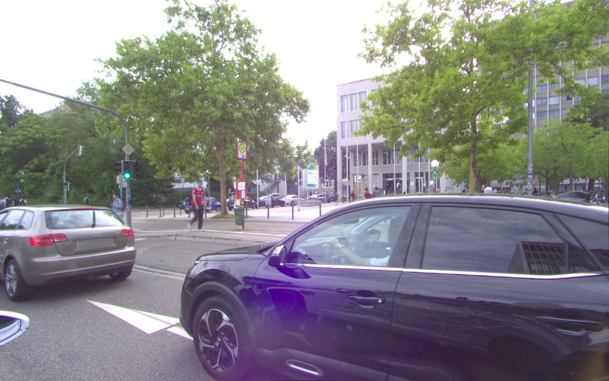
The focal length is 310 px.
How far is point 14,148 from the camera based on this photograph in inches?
1619

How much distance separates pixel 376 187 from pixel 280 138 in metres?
35.4

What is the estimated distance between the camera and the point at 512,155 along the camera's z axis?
803 inches

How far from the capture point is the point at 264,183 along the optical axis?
62.3 meters

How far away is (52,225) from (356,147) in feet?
168

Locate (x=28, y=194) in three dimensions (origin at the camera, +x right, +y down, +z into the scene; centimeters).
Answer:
(-3592, -21, 4039)

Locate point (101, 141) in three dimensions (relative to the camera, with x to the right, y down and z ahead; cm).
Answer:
(-2564, -664, 3917)

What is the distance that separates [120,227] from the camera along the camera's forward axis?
5.47 m

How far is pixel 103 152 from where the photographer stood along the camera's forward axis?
4106cm

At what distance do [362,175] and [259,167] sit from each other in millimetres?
47430

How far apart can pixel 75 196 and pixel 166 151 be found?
25.8 meters

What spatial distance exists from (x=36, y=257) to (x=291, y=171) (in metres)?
16.6

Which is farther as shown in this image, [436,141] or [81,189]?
[81,189]

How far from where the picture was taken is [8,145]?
44.5 m

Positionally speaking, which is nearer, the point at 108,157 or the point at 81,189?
the point at 108,157

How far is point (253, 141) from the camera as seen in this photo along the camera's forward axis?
677 inches

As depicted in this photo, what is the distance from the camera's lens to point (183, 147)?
2054cm

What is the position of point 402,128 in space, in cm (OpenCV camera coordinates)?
(343, -229, 1090)

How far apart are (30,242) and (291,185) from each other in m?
67.6

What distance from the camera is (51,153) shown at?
41200 millimetres

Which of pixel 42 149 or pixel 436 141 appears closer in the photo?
pixel 436 141

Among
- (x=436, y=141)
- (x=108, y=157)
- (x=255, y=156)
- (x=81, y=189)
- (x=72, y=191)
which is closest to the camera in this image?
(x=436, y=141)

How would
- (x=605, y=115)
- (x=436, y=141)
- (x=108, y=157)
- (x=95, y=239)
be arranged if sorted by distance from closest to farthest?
(x=95, y=239) → (x=436, y=141) → (x=108, y=157) → (x=605, y=115)
